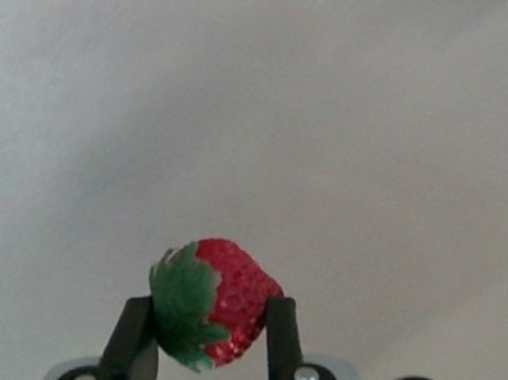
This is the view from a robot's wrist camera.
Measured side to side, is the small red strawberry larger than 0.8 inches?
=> Yes
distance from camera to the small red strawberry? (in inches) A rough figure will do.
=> 6
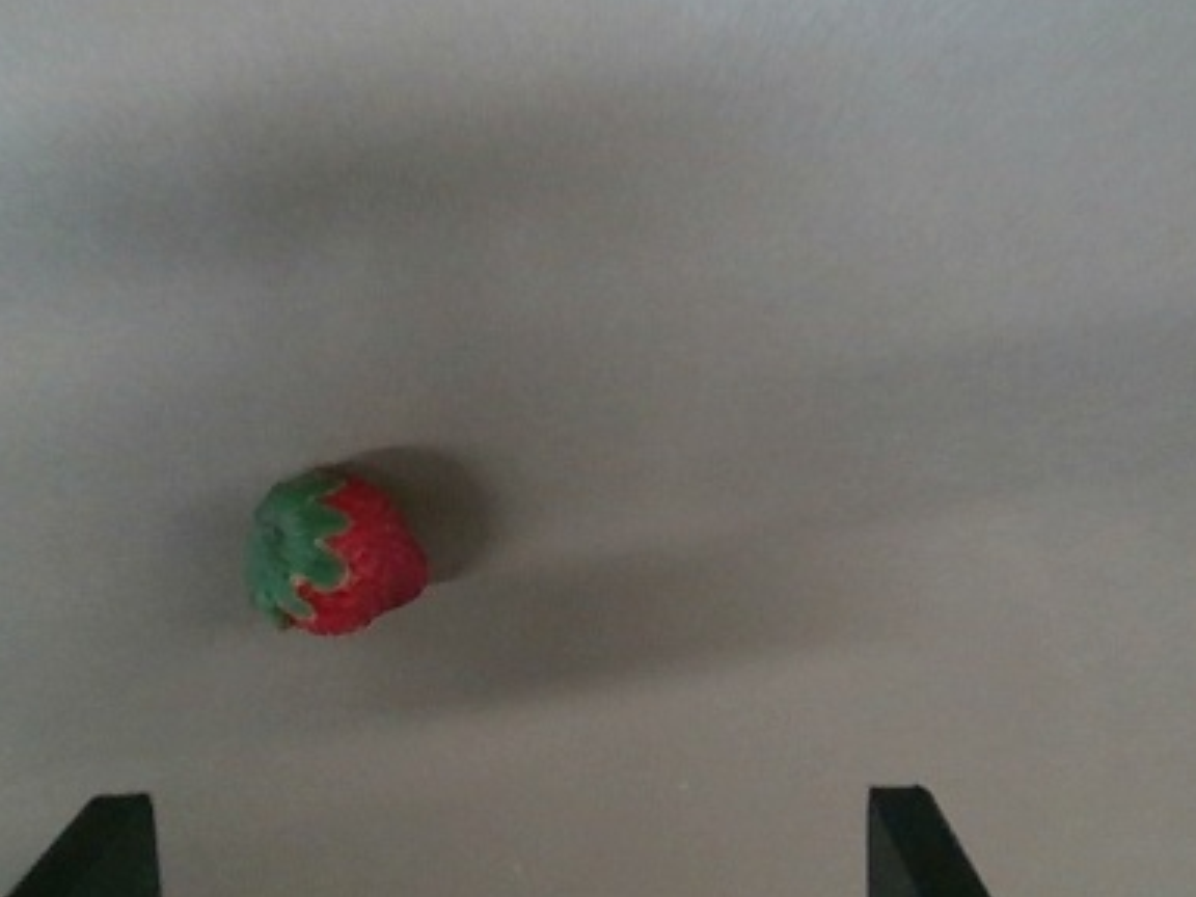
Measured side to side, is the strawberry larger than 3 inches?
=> No
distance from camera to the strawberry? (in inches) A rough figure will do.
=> 9
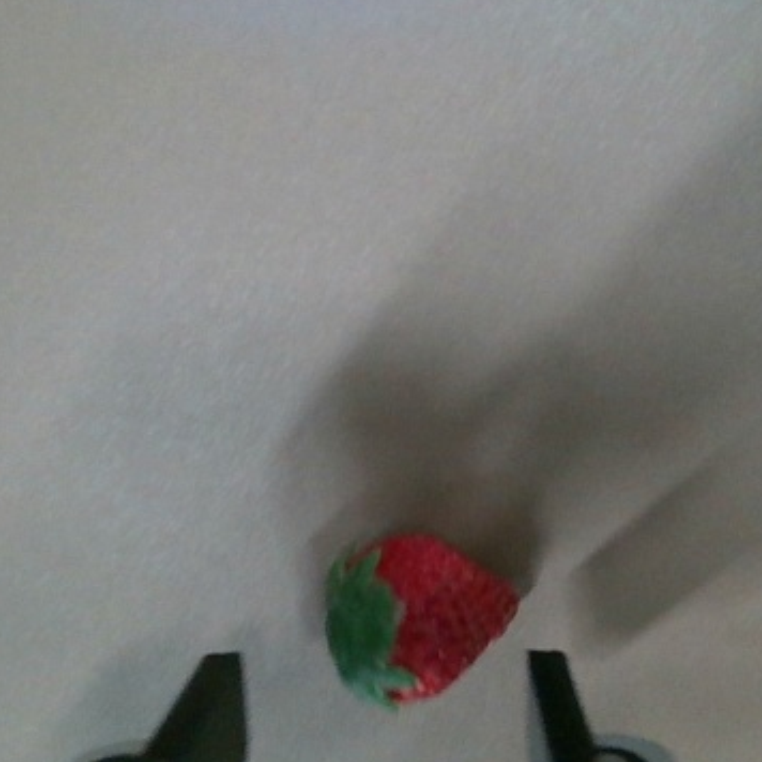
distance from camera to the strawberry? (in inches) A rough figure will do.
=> 6
